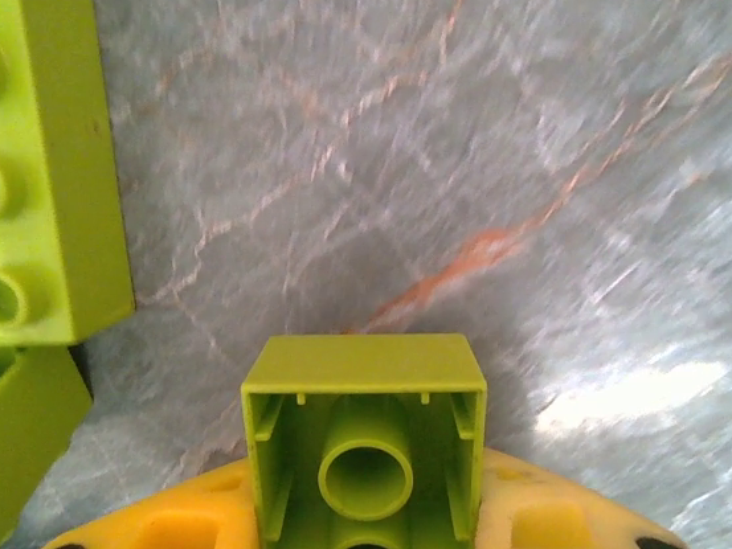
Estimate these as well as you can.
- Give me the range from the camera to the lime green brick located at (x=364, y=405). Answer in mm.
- 76 millimetres
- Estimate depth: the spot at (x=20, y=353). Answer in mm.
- 83 millimetres
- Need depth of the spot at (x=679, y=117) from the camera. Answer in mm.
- 86 millimetres
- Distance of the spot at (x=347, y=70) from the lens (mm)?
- 88 millimetres
